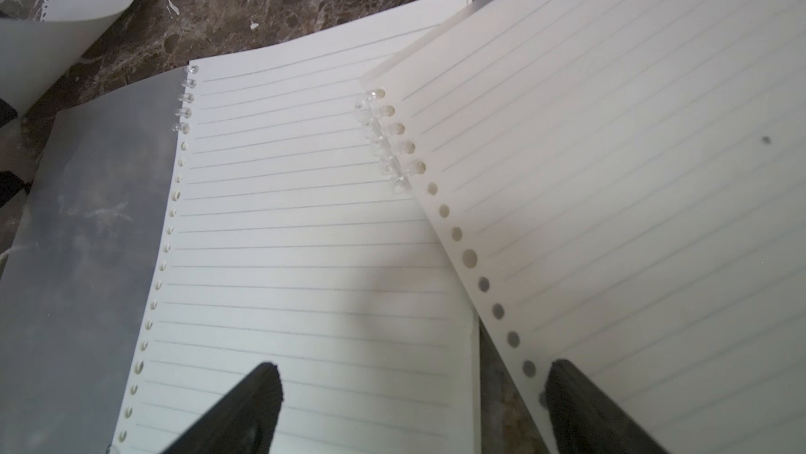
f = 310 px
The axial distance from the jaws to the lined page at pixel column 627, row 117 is 5 cm.
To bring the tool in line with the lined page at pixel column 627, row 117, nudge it right.
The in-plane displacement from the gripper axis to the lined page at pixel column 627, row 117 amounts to 8 cm to the right and 6 cm up.
